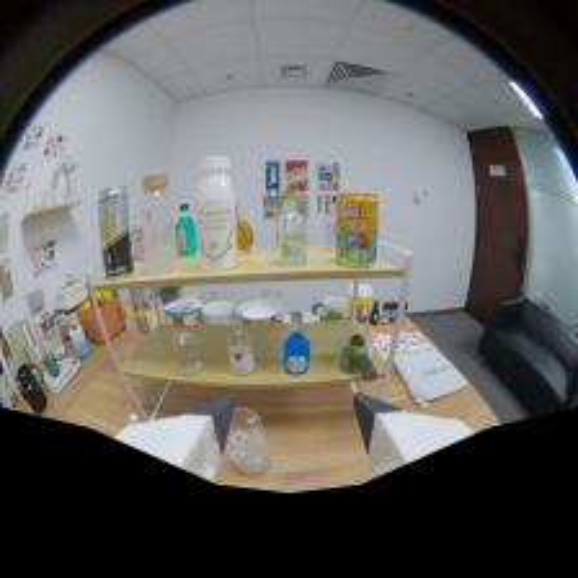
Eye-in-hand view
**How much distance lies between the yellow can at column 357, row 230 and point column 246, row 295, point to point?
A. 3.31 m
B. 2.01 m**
B.

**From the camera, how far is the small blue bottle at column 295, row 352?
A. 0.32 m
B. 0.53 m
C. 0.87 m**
A.

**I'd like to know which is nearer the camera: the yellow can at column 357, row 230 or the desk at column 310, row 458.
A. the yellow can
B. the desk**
A.

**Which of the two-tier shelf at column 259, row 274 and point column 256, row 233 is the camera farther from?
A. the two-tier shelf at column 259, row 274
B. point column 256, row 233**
B.

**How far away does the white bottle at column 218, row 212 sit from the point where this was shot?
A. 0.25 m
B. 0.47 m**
A.

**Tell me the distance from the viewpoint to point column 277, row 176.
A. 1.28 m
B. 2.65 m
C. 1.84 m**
C.

